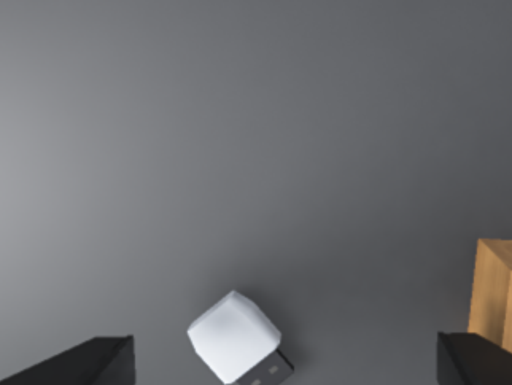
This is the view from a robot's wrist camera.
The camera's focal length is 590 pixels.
Q: Which way to the plug from the tool tip, left or right?
A: left
Q: To get the tool pointing straight at the point at (x=193, y=193), which way do I go and by how much? Report lengths in centimeters. Positive means right and up.
A: (-2.6, 3.6)
Q: What distance lies between the point at (x=232, y=102) and the tips of the gripper? Report lengths in centimeters.
A: 6.6
Q: how far is the plug in front of gripper along the direction its pointing
Report lengths in centimeters.
A: 1.7
Q: Along the line the hand is pointing, how far ahead of the fingertips does the point at (x=193, y=193) lie? Report lengths in centimeters.
A: 2.4
